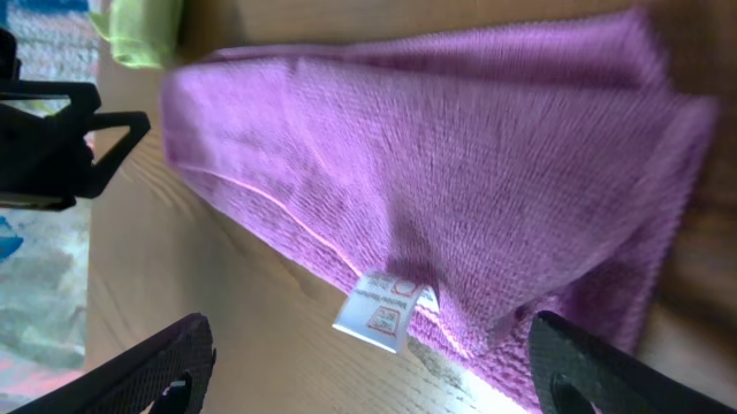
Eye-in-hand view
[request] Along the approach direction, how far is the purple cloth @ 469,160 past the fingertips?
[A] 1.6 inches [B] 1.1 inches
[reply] A
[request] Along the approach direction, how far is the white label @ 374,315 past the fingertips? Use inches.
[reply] 0.4 inches
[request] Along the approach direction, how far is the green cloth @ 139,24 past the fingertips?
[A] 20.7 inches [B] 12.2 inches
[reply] B
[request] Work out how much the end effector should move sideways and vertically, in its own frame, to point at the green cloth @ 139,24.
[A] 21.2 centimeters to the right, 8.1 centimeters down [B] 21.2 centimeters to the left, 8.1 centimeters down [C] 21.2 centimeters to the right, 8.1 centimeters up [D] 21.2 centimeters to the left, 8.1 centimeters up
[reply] D
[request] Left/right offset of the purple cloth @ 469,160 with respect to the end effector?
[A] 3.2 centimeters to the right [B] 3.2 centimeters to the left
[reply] A
